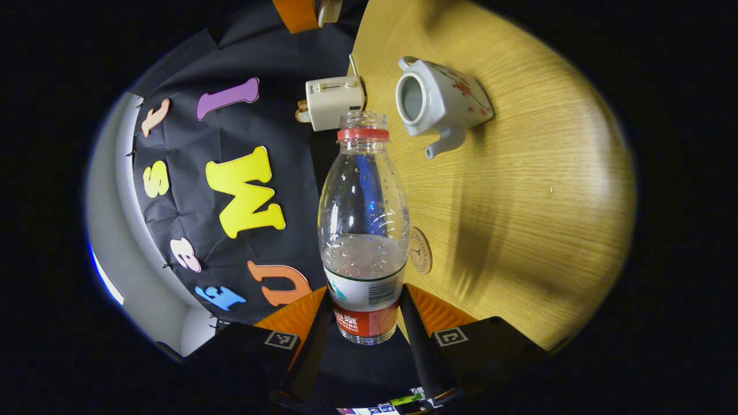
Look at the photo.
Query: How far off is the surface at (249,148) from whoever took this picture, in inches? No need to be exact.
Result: 23 in.
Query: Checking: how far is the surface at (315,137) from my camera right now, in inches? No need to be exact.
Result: 24 in.
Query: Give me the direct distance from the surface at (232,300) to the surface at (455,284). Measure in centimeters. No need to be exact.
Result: 107 cm.
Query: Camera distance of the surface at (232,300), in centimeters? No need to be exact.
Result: 68 cm.
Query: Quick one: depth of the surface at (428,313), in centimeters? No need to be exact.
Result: 9 cm.
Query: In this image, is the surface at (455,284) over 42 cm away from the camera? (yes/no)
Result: No.
